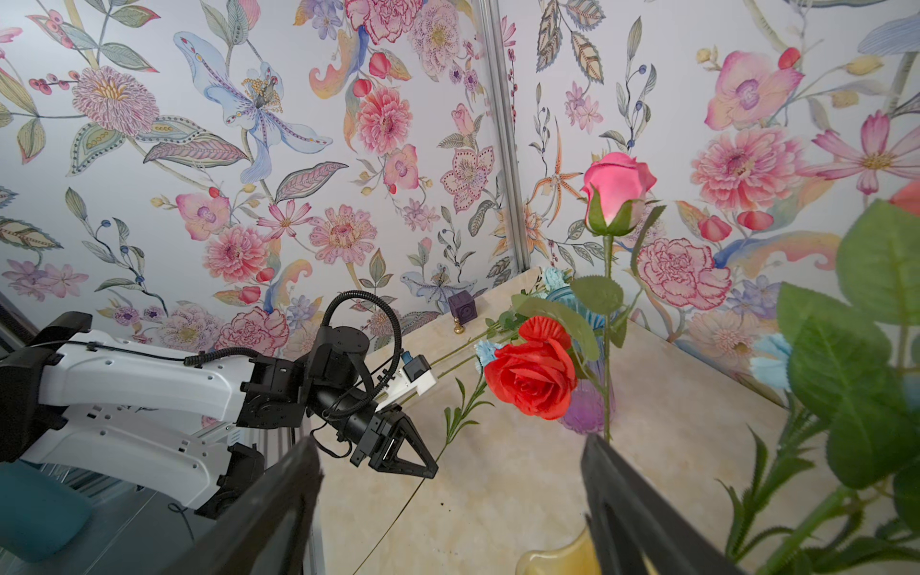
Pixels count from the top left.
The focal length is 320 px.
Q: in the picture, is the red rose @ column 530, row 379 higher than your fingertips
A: yes
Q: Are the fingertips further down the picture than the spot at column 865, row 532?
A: no
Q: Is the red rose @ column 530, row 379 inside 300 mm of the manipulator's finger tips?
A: yes
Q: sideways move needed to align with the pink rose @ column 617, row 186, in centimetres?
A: right by 12.7
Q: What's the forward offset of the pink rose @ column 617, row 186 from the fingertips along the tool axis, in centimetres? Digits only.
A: 18.6
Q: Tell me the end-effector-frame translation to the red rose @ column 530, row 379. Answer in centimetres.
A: right by 7.1; down by 11.8; forward by 15.8
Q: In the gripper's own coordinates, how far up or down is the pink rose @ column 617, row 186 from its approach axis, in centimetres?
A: up by 3.5
